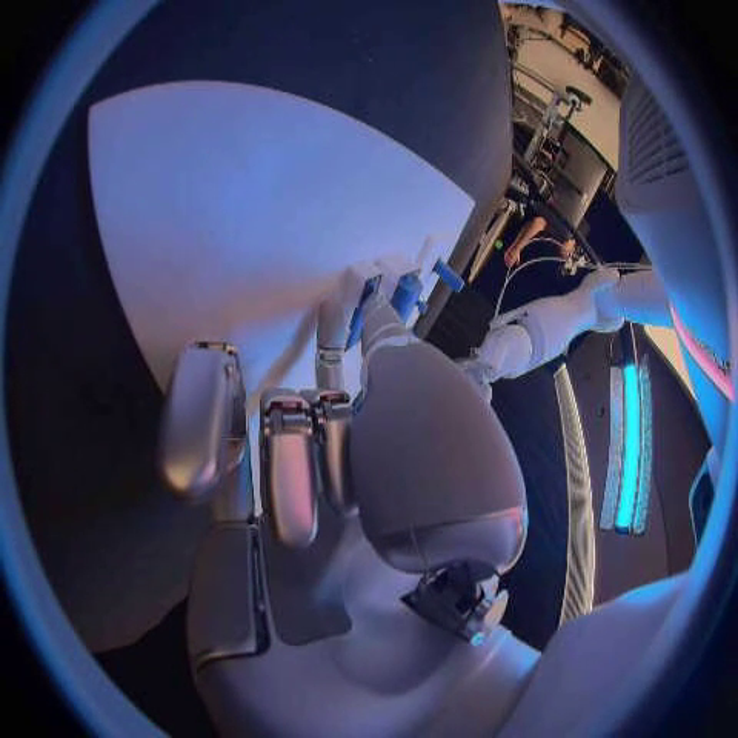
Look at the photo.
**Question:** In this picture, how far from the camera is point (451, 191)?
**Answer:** Approximately 16.9 cm.

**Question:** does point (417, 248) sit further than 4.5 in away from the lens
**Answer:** Yes.

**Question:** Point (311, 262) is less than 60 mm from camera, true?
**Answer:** No.

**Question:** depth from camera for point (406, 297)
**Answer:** Approximately 15.2 cm.

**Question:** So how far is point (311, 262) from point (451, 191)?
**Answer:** Approximately 16.8 cm.

